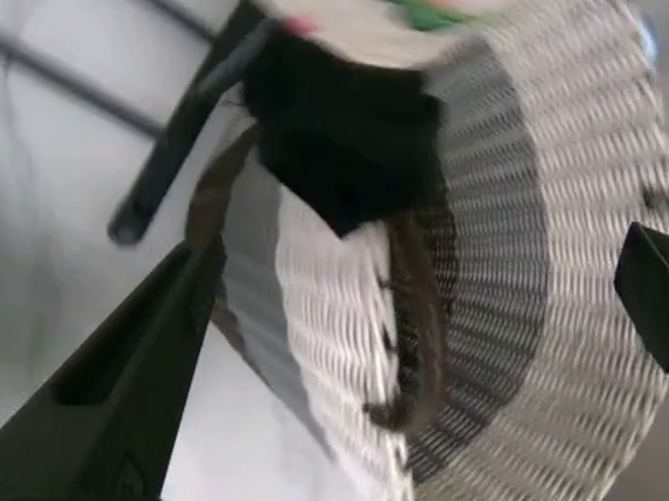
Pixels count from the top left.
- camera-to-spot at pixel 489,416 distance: 21.4 inches
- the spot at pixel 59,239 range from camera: 24.5 inches
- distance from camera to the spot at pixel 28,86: 23.5 inches
